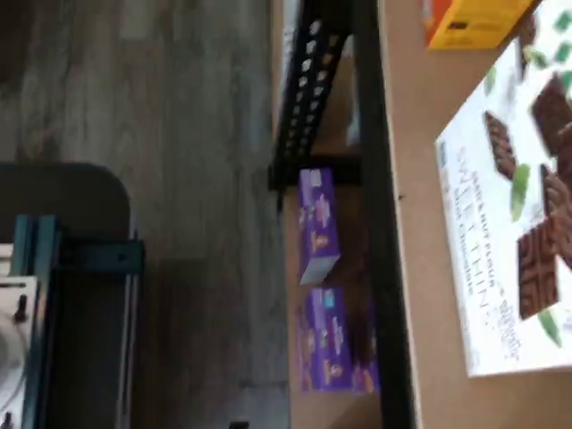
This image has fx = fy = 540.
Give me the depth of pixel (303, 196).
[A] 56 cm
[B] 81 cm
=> [B]
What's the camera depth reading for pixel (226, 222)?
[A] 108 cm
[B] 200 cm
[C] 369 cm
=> [A]
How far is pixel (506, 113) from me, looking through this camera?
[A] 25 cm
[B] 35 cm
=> [A]
